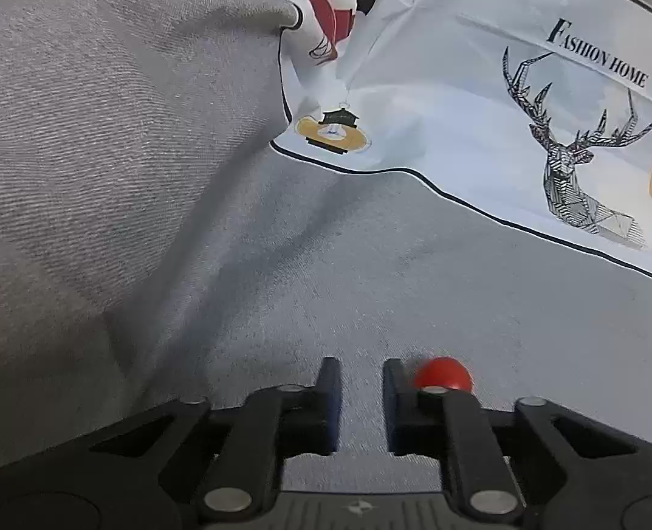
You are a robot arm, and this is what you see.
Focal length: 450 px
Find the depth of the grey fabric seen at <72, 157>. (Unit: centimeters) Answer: 10.9
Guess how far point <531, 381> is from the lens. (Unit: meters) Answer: 0.260
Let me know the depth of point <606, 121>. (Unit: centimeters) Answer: 39.9
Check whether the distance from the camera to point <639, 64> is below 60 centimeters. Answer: yes
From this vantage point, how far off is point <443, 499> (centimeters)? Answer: 6.1
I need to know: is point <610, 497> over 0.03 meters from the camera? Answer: yes
